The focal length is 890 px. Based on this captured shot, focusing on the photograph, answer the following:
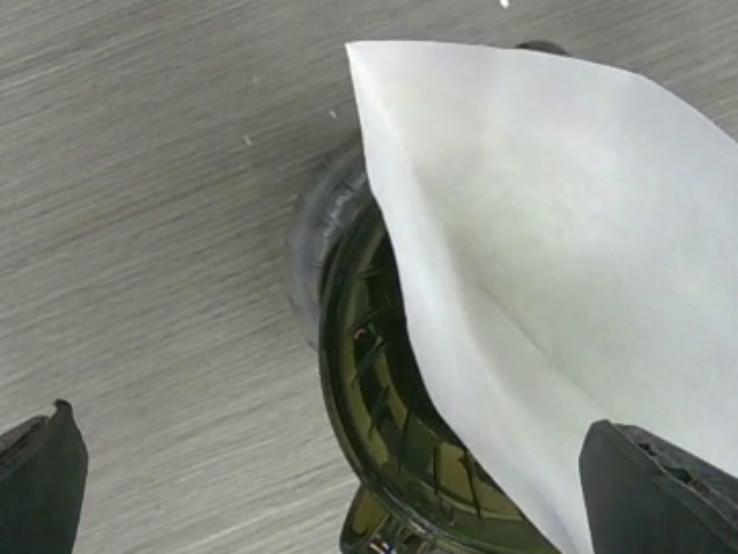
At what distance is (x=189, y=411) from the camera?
0.355 m

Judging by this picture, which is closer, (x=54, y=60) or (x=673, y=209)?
(x=673, y=209)

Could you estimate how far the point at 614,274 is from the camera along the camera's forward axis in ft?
0.465

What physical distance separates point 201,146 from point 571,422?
23.4 centimetres

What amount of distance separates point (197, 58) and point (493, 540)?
0.223m

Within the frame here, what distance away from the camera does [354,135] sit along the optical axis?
1.154 feet

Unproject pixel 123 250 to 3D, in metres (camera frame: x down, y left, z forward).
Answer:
(-0.010, 0.096, 0.344)

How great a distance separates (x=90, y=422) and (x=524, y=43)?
0.752 feet

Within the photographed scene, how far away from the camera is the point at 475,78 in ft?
0.463

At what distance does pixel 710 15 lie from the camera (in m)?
0.367

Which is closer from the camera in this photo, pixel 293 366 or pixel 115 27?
pixel 115 27

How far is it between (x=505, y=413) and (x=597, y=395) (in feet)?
0.057

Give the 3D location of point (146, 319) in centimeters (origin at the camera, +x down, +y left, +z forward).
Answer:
(1.7, 8.8, 34.8)

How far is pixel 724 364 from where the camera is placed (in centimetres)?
14.4

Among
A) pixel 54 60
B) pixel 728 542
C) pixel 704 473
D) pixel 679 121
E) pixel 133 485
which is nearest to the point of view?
pixel 728 542

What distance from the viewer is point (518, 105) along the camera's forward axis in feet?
0.461

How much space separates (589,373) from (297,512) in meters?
0.245

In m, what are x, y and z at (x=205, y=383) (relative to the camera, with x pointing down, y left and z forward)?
(0.043, 0.066, 0.354)

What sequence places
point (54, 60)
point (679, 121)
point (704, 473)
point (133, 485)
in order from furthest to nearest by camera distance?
point (133, 485)
point (54, 60)
point (679, 121)
point (704, 473)

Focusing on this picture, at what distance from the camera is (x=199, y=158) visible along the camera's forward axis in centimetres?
34.4

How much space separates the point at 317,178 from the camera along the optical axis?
34.4cm

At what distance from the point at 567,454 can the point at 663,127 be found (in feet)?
0.177

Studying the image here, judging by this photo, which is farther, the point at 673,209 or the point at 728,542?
the point at 673,209
